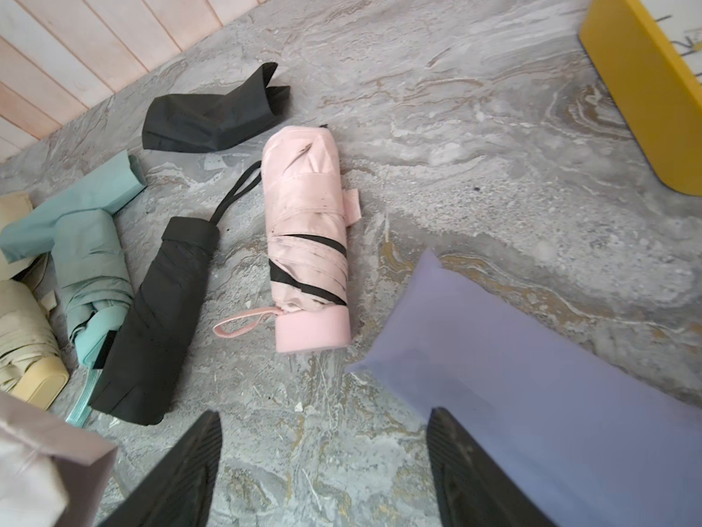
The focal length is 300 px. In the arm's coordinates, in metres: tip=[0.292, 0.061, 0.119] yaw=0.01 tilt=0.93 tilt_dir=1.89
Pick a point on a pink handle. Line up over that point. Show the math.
Pink handle: pixel (270, 310)
Going straight down, the gripper lands at: (396, 411)
Gap right in the image ≈ -0.077 m
Gap up in the image ≈ 0.059 m
Image right, in the arm's axes = (cos(yaw), sin(yaw)) = (cos(0.01), sin(0.01)) = (1.000, 0.010)
Image up, in the arm's axes = (-sin(yaw), cos(yaw)) = (-0.010, 1.000)
Move = gap right × image right + gap up × image up = -0.077 × (1.000, 0.010) + 0.059 × (-0.010, 1.000) = (-0.078, 0.058) m
Goal = tip + move = (0.292, 0.061) + (-0.078, 0.058) = (0.214, 0.119) m
Distance to move = √((-0.078)² + 0.058²) = 0.097 m
Lined up before the move (within 0.02 m)? 0.097 ≥ 0.02, so no
